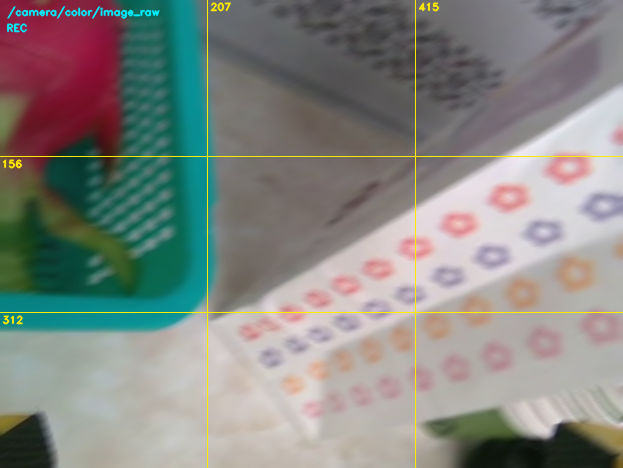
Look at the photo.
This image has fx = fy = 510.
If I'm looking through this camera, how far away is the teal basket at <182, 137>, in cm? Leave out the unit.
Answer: 25.4
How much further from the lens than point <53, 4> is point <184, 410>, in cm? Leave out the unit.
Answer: 6.2
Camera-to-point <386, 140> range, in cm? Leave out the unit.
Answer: 55.7
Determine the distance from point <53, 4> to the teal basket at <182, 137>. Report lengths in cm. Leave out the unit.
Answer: 8.5
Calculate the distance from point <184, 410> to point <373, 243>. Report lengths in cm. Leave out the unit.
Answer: 16.2
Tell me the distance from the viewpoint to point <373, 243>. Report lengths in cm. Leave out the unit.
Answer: 23.6
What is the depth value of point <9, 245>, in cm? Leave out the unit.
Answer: 24.8
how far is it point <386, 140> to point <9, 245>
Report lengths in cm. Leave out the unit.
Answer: 40.1
